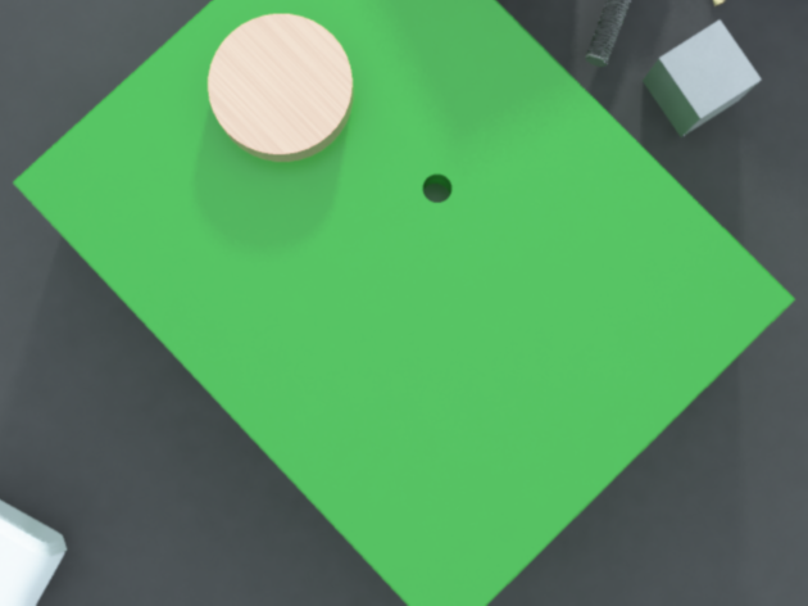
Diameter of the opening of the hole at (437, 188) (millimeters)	9 mm
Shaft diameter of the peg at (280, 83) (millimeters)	41 mm
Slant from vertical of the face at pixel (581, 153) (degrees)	90 deg
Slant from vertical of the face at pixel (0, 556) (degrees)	90 deg
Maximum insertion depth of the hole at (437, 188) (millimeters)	14 mm
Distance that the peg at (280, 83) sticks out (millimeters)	9 mm
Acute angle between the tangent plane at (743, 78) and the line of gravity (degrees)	90 deg
